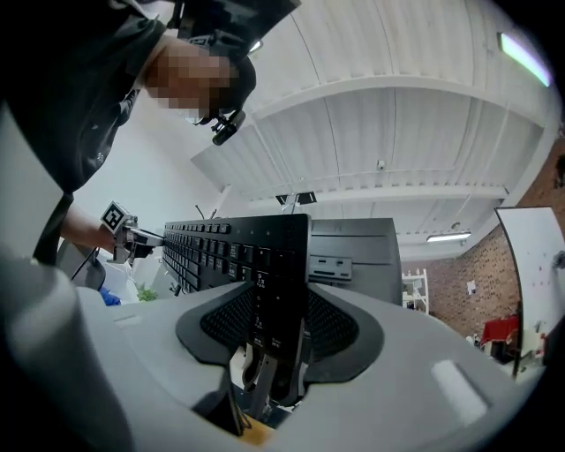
1. Can you tell how far point <339, 112> is from the camera? In m, please.
1.09 m
2. How much distance separates the camera from the keyboard? In m, please.
0.12 m
3. Estimate the camera's range to point <215, 178>. In m, please.
2.26 m
